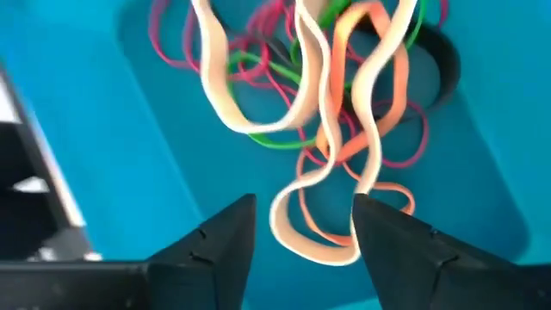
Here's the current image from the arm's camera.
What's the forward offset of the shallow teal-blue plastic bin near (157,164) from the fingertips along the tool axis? 0.066 metres
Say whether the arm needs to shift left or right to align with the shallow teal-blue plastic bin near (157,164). left
